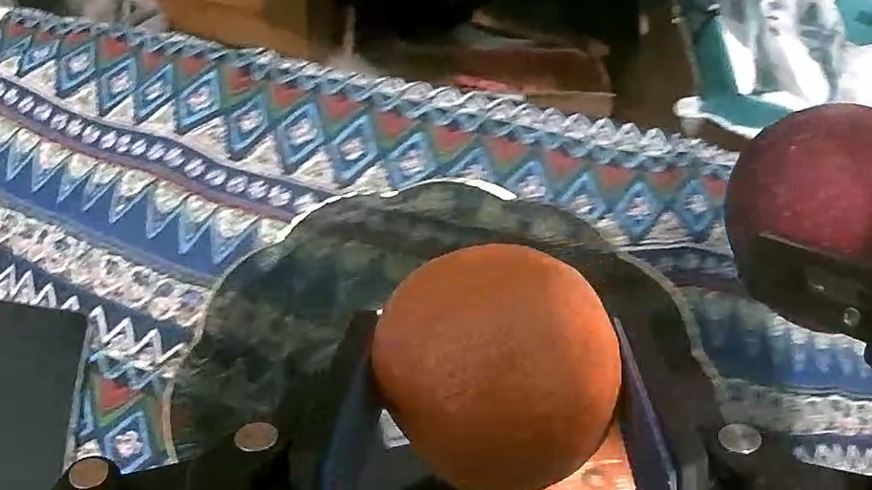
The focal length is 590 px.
For a two-finger grasp, how wide is the orange located at [495, 351]? [cm] Roughly is fine. Just the number.
4

